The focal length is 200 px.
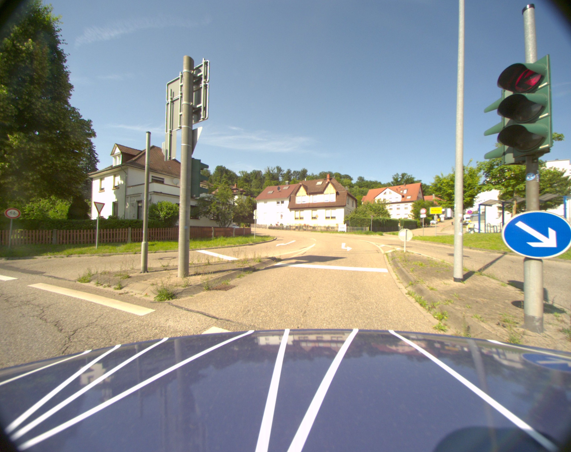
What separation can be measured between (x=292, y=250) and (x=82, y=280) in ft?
32.4

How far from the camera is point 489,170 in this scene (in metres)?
3.04

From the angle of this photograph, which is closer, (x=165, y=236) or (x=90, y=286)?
(x=90, y=286)

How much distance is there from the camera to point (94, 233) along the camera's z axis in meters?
13.4

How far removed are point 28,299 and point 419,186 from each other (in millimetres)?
77093

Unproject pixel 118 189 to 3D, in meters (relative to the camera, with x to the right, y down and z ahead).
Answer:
(-17.79, -3.90, 21.89)

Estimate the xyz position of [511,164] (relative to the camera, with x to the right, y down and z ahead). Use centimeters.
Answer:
(1580, -429, 1399)

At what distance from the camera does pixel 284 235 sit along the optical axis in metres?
27.9

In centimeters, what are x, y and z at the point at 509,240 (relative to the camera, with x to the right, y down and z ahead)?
(296, 20, 264)

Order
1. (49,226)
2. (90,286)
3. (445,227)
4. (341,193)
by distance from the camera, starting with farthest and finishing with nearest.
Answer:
(445,227), (341,193), (49,226), (90,286)

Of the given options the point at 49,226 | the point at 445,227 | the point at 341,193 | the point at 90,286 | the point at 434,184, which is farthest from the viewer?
the point at 445,227

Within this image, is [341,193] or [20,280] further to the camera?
[341,193]

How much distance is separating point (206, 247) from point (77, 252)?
6839 mm

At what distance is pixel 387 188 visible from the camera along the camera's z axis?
219ft

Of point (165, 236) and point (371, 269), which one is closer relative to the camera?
point (371, 269)

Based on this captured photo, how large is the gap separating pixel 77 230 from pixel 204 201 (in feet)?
33.0

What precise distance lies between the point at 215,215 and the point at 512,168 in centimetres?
2416

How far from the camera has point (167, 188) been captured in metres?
19.5

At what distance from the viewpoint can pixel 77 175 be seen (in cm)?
1510

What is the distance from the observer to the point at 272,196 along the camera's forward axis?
45.6m

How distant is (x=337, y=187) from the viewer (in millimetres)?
39809

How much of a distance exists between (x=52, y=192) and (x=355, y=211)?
36.8 m

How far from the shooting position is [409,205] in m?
62.1
